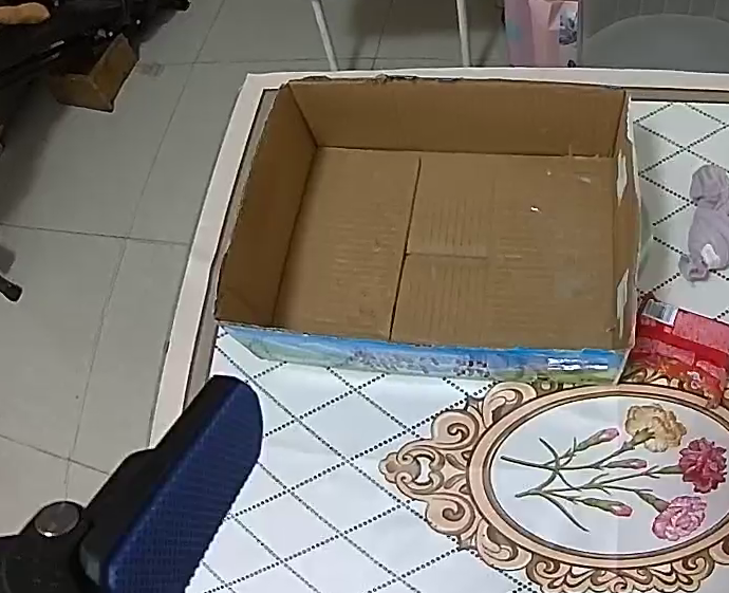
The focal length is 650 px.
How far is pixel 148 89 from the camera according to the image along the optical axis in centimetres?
185.4

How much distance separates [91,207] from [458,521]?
1.524 m

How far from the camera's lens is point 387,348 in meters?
0.485

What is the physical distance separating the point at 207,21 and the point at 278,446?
5.633 feet

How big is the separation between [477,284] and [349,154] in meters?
0.204

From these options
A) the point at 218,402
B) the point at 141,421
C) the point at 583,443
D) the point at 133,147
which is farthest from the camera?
the point at 133,147

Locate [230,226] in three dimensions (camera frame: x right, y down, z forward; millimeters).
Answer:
(-147, -71, 694)

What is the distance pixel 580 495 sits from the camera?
0.506 metres

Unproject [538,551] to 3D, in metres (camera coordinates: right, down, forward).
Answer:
(0.132, 0.216, 0.498)

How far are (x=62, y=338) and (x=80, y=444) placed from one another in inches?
11.20

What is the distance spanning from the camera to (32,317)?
1.628 m

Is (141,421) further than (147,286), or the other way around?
(147,286)

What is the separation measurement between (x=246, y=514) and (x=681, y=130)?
583 millimetres

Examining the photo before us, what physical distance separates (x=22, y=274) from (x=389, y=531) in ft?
5.092

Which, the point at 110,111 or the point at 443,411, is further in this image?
the point at 110,111

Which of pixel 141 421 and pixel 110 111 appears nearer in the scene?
pixel 141 421

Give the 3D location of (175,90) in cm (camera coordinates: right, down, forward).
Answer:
(-58.8, -58.2, 182.3)

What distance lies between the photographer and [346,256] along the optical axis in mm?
635

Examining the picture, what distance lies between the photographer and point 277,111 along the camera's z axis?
1.977 feet

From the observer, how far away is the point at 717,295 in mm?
535

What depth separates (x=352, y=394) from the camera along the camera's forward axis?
1.934ft

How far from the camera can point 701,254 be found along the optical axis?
0.549 m

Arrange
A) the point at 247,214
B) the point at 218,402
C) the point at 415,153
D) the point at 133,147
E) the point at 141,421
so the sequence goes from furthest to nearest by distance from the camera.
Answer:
the point at 133,147 > the point at 141,421 > the point at 415,153 > the point at 247,214 > the point at 218,402
